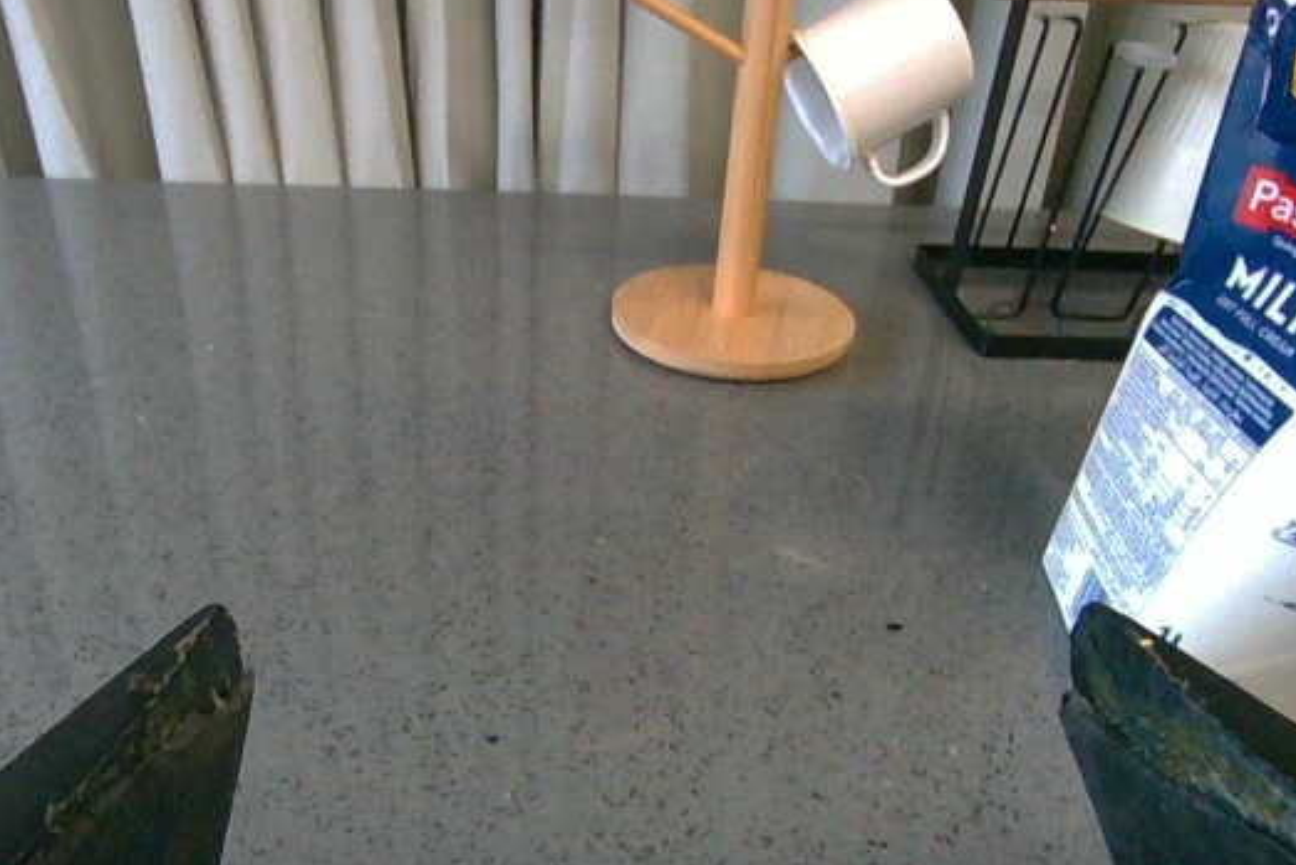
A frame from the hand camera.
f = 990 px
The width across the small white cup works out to 8.4 cm.
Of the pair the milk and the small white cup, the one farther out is the small white cup.
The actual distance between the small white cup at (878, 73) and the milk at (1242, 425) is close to 23.9 cm.
